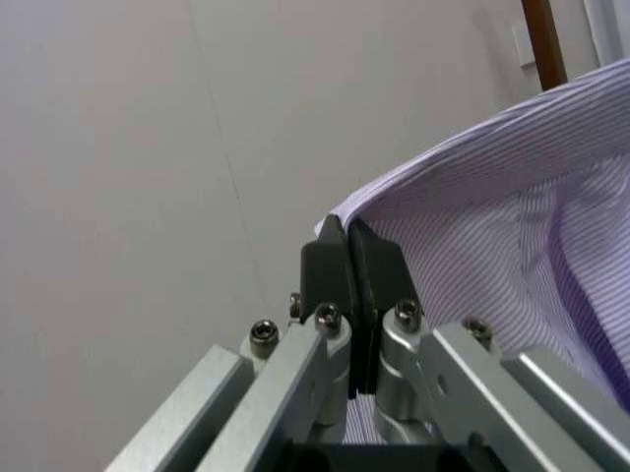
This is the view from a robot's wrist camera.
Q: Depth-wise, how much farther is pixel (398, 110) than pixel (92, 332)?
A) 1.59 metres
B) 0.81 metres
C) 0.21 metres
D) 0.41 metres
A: C
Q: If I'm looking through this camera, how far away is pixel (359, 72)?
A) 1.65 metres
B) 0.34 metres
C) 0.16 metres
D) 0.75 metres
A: D
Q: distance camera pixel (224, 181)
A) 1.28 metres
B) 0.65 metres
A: B
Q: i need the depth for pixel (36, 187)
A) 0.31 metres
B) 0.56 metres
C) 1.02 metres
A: B
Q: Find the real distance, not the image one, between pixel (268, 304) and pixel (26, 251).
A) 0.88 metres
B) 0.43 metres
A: B
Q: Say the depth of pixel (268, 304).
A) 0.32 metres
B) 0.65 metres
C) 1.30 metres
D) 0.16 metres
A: B
